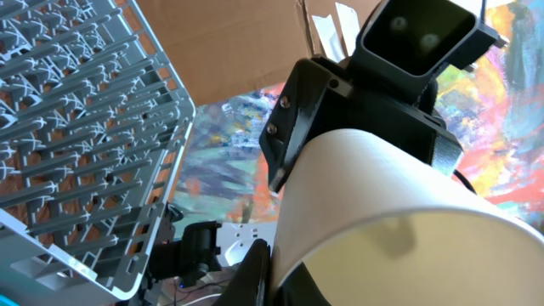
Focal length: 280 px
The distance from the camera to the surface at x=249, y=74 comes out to 84.4 cm.
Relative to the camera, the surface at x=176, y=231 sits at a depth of 64.6 cm.
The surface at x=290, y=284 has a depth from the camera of 6.2 cm.
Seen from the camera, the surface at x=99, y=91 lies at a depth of 50.4 cm.
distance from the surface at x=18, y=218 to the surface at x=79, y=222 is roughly 6.9 cm
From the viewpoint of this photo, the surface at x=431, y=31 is 14.1 cm away.
